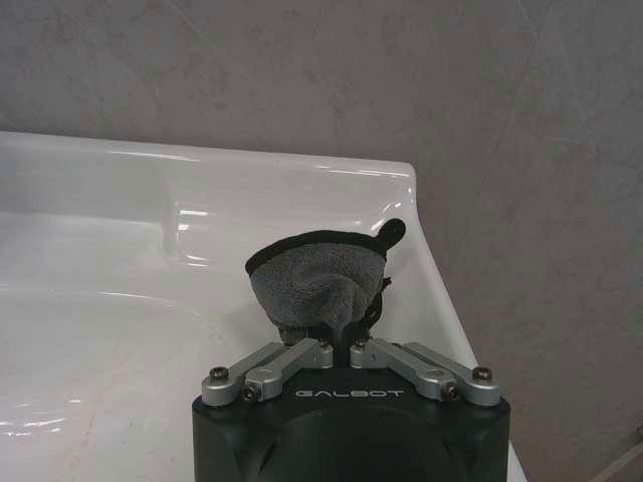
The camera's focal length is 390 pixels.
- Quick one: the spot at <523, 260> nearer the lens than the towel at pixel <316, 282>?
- No.
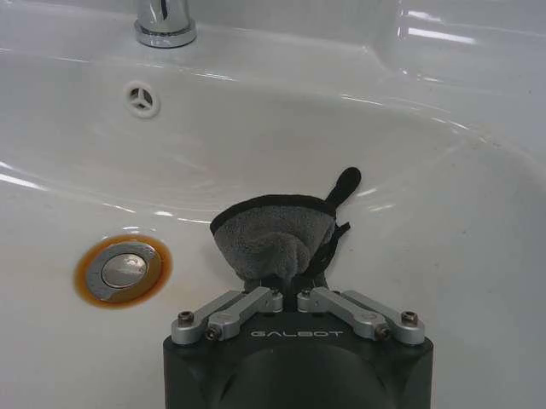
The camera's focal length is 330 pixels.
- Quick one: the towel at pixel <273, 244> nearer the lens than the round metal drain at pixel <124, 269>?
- Yes.
